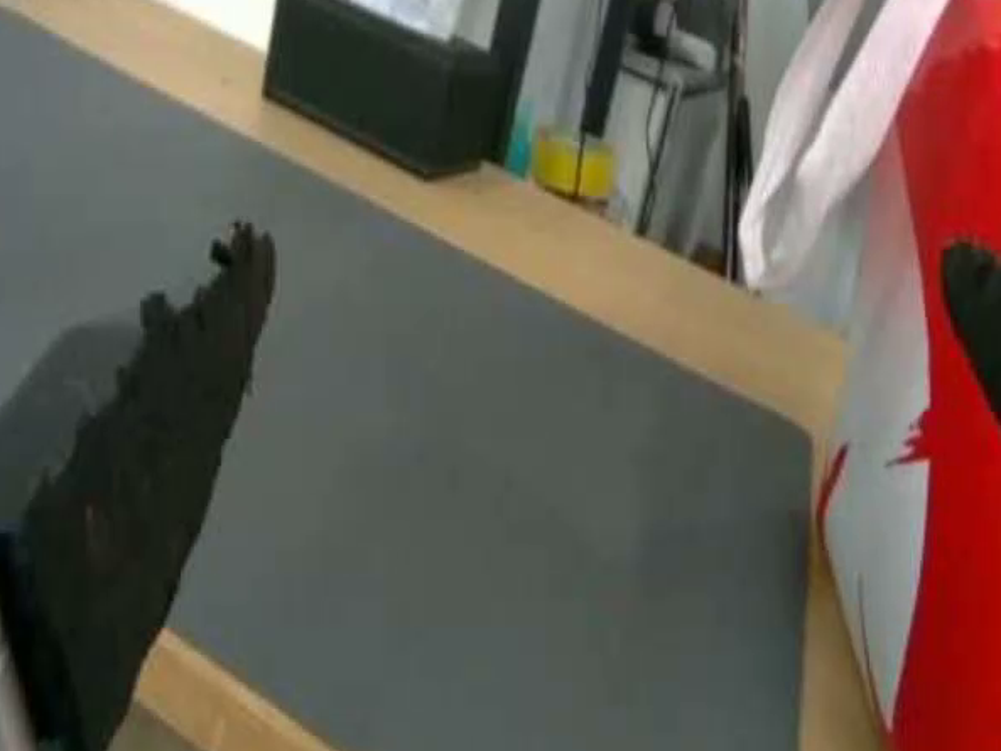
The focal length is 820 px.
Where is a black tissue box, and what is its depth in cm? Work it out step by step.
Pixel: (402, 91)
Endpoints: (272, 34), (498, 132)
Apparent size = sqrt((498 - 272)^2 + (132 - 34)^2) = 246 px
Actual size ≈ 26.4 cm
Distance = focal length * actual size / apparent size = 820 * 26.4 / 246 = 88.0 cm
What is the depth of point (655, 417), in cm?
55.2
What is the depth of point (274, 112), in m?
0.841
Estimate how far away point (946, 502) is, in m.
0.288
